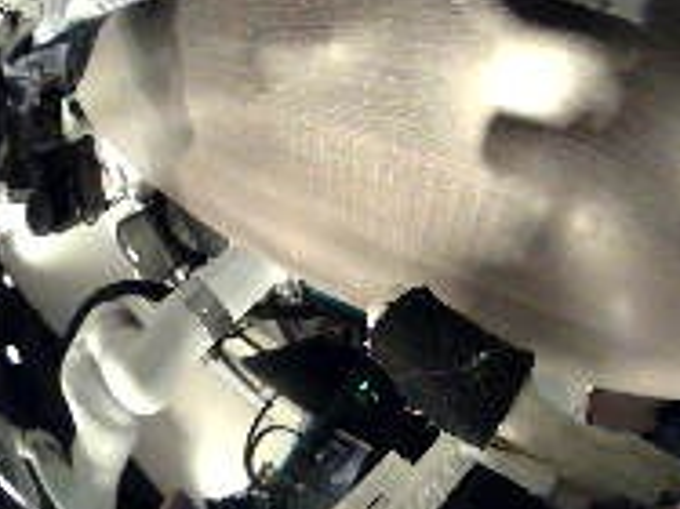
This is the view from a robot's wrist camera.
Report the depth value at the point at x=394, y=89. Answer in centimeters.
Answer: Estimated at 10.6 centimeters.
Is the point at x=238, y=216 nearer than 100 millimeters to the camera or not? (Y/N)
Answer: N
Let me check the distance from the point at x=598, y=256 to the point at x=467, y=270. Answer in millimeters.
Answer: They're about 71 millimeters apart.
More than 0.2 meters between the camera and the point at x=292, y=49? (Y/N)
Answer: N
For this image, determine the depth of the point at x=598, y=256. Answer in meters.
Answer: Maybe 0.091 meters.
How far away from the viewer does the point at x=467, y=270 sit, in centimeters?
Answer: The camera is 14.5 centimeters from the point at x=467, y=270.
